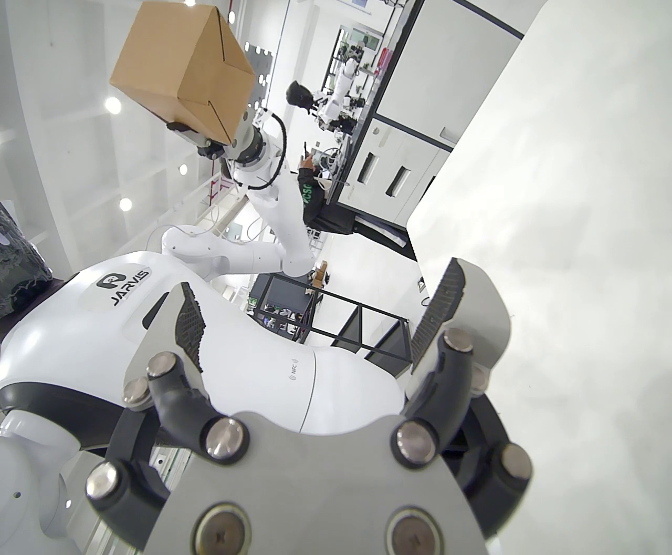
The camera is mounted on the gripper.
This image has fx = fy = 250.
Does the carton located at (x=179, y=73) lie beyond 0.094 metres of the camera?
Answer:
Yep
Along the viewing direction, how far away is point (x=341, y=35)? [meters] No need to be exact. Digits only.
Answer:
5.26
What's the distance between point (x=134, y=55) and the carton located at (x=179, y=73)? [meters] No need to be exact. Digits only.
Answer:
0.05
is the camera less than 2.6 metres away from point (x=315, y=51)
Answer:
Nope
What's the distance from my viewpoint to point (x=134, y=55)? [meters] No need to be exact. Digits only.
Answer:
0.20
